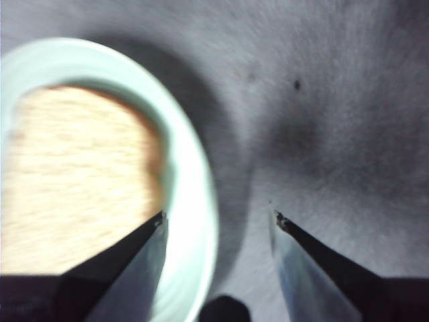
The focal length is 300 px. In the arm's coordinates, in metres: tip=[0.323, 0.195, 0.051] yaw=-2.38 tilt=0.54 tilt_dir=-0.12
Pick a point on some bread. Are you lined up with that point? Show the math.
Bread: pixel (74, 174)
Going straight down, the gripper lands at: (243, 209)
Gap right in the picture ≈ -0.097 m
Gap up in the picture ≈ 0.018 m
Picture right, in the arm's axes = (cos(yaw), sin(yaw)) = (cos(-2.38), sin(-2.38)) = (-0.724, -0.690)
Picture up, in the arm's axes = (-sin(yaw), cos(yaw)) = (0.690, -0.724)
Move = gap right × picture right + gap up × picture up = -0.097 × (-0.724, -0.690) + 0.018 × (0.690, -0.724) = (0.083, 0.054) m
New position = tip + move = (0.323, 0.195) + (0.083, 0.054) = (0.406, 0.249) m
Length of the move = √(0.083² + 0.054²) = 0.099 m
Lined up (within 0.02 m)? 0.099 ≥ 0.02, so no
